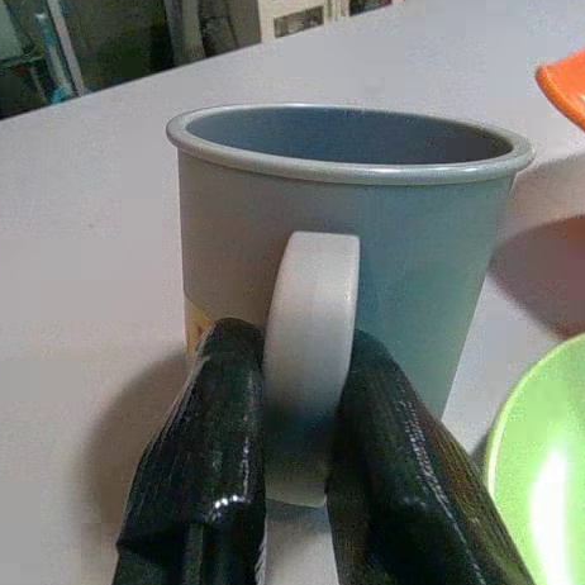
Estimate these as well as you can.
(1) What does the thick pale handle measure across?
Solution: 12 mm
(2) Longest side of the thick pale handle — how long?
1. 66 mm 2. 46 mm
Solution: 2. 46 mm
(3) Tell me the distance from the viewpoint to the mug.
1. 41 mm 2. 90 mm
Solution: 2. 90 mm
